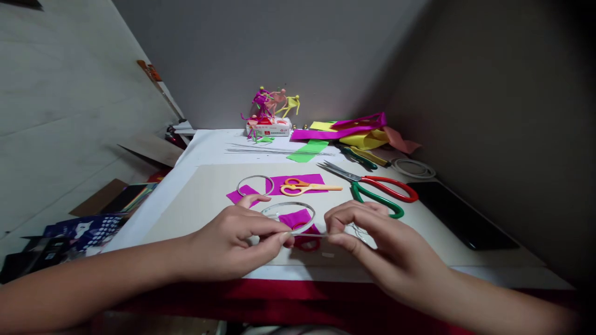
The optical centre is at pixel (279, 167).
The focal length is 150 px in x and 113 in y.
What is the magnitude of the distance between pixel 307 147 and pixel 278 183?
0.745ft

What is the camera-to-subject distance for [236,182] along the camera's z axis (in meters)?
0.345

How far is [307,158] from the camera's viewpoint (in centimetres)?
43.2

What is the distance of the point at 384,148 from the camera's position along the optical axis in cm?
46.9

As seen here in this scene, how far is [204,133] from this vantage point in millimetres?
607

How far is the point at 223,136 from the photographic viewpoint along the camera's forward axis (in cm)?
57.2

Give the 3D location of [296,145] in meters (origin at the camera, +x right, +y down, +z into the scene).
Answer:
(0.057, -0.101, 0.501)

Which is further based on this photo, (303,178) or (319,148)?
(319,148)

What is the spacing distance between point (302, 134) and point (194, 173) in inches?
14.96

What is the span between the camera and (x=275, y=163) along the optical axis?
1.346ft

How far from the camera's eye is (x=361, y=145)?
1.489 ft

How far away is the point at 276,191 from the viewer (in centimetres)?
31.9

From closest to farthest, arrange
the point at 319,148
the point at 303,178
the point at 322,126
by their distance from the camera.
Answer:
the point at 303,178
the point at 319,148
the point at 322,126

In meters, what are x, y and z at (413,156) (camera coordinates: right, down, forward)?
(0.388, -0.044, 0.423)

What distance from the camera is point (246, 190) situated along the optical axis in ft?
1.069

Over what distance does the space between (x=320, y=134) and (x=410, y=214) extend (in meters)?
0.368

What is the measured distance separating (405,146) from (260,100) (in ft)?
1.505

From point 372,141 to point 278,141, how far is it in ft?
1.010

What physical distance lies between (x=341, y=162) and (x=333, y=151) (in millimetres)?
68

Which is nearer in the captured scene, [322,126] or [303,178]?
[303,178]

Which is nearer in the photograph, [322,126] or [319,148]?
[319,148]

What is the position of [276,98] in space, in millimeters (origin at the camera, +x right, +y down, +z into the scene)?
(-12, -297, 468)

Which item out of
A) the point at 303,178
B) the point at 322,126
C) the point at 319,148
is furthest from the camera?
the point at 322,126
